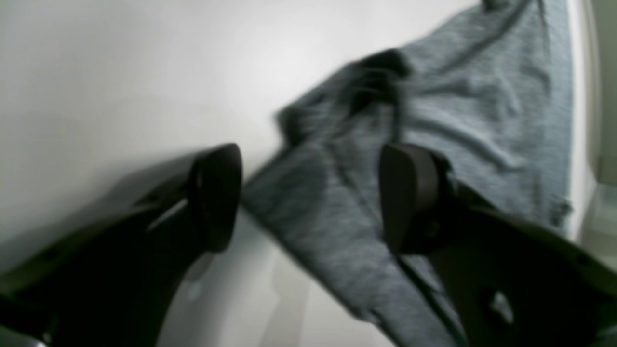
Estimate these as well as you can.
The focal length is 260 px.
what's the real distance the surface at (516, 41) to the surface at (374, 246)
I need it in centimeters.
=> approx. 24.8 cm
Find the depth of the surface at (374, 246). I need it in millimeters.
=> approx. 191 mm
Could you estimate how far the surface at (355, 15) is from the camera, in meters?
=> approx. 0.159 m
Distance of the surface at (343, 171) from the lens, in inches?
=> approx. 6.4 in
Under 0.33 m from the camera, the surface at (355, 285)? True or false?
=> true
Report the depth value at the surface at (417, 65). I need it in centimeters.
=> approx. 19.0 cm
